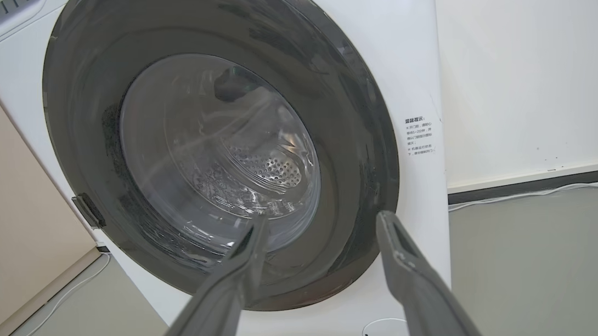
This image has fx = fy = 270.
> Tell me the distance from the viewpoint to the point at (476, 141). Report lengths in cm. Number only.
79.5
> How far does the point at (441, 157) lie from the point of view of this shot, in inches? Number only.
11.5
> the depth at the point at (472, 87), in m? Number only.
0.731
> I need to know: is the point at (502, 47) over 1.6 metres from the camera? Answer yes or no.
No
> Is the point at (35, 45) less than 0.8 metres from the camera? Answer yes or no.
Yes
